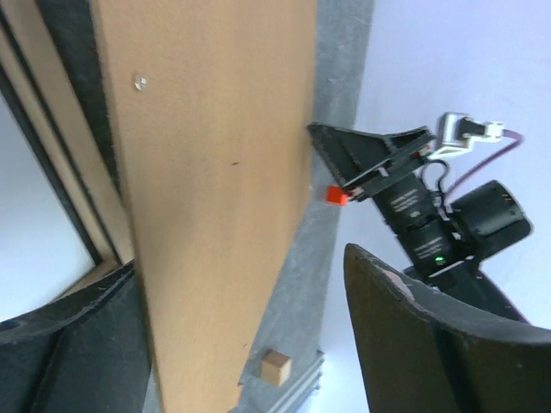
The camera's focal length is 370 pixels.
So how far away from us is the board at (207,172) in this picture, in centimeters?
15.1 centimeters

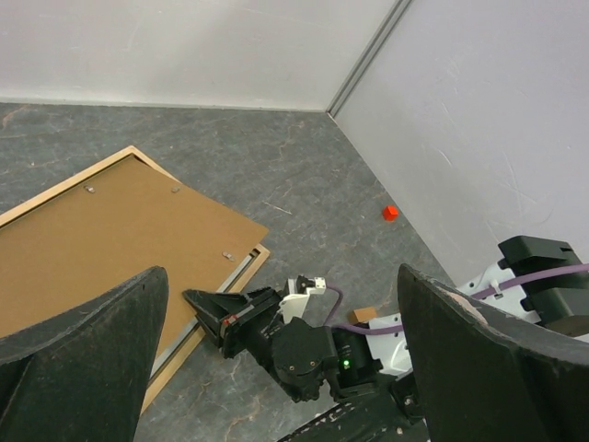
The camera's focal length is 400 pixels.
So how far away from us is point (149,133) in this picture, in centimeters?
81.1 centimeters

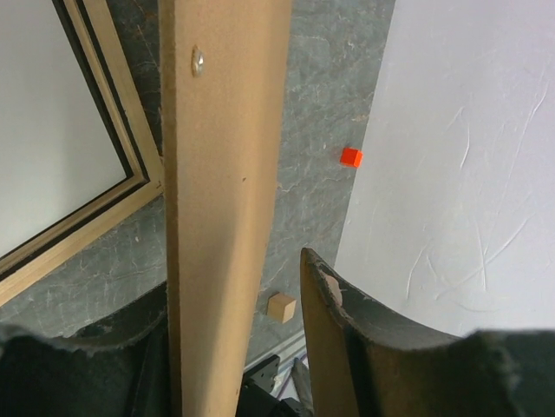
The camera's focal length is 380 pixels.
So how far away from us is point (466,162) in this picture, in centimeters?
63.6 centimeters

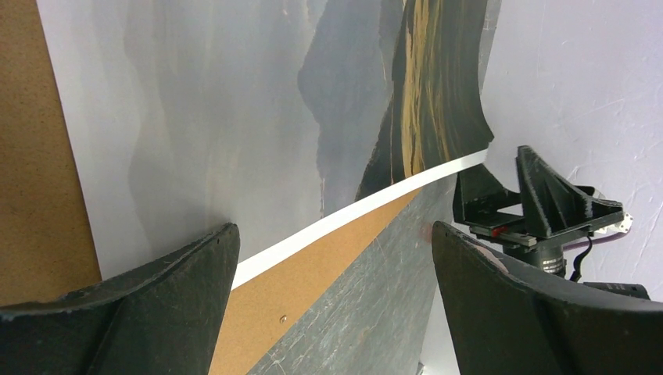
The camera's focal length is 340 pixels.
So how far away from us is point (246,283) in this picture, in centimeters?
17.1 centimeters

